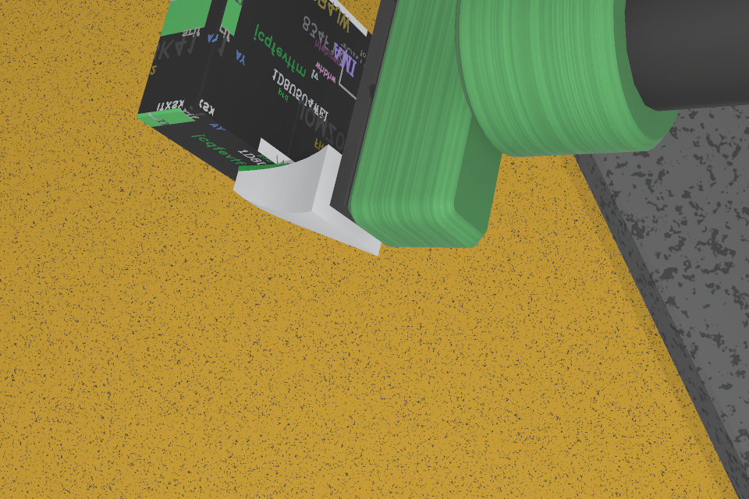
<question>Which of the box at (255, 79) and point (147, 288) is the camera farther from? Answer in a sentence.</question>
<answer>Between the box at (255, 79) and point (147, 288), the more distant from the lens is point (147, 288).</answer>
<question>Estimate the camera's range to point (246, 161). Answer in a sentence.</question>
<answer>Point (246, 161) lies at roughly 32.4 centimetres from the camera.</answer>
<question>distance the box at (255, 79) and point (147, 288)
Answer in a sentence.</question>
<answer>The 3D distance between the box at (255, 79) and point (147, 288) comes to 82.8 centimetres.</answer>
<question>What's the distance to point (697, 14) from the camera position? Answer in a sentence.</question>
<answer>Measured from the camera, point (697, 14) is 23.6 centimetres away.</answer>
